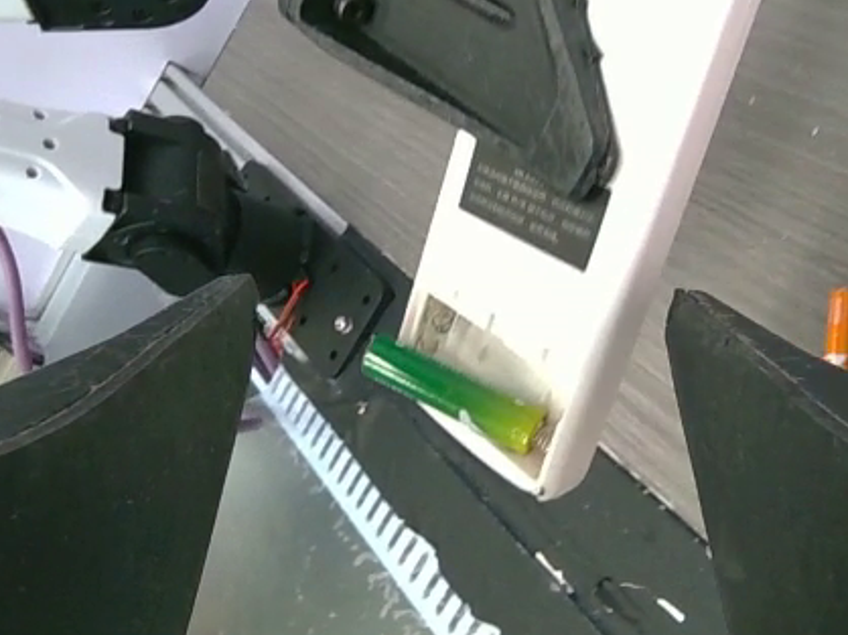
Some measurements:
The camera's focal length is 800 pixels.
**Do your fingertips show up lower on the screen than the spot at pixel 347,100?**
yes

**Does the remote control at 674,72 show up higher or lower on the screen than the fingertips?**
higher

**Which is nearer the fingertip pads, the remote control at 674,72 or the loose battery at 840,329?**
the remote control

